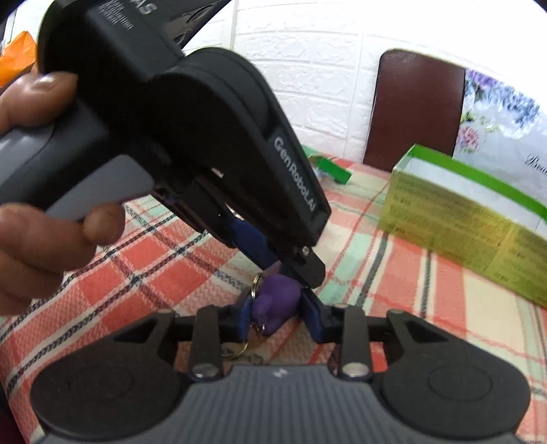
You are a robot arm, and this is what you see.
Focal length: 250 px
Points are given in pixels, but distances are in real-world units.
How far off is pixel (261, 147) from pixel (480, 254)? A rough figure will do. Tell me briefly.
Approximately 240mm.
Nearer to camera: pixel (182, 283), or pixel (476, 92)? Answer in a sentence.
Pixel (182, 283) is nearer the lens.
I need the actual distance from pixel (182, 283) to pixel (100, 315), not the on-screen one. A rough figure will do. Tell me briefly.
Just about 65mm.
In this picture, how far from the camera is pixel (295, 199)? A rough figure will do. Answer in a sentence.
The camera is 85mm from pixel (295, 199).
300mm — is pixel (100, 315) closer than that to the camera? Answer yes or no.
yes
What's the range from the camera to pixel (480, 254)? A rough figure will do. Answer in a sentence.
It's 192mm away.
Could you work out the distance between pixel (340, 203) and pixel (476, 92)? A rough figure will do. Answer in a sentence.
I'd say 344mm.
